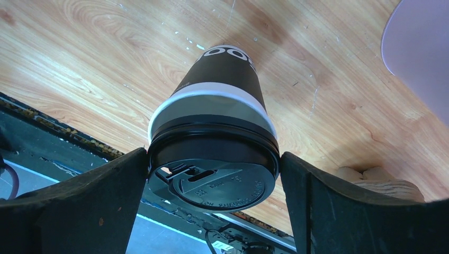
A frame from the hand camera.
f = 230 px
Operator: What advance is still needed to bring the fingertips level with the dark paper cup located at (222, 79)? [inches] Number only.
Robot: 1.5
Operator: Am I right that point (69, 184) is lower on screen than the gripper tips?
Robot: yes
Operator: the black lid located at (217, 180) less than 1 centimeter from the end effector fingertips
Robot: no
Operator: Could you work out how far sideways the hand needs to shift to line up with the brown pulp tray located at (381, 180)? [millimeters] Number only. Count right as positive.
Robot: 201
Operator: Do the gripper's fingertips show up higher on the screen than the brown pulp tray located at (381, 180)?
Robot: yes
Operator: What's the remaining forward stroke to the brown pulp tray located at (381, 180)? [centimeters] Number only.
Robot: 4.4
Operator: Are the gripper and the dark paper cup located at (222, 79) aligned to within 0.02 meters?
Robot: no
